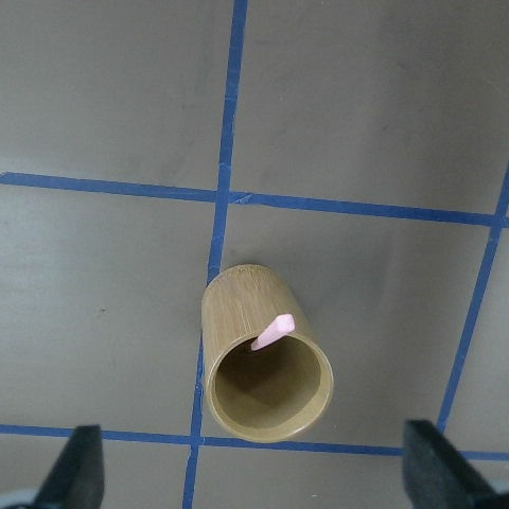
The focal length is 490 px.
- distance from camera to the cylinder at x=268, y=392: 0.37 m
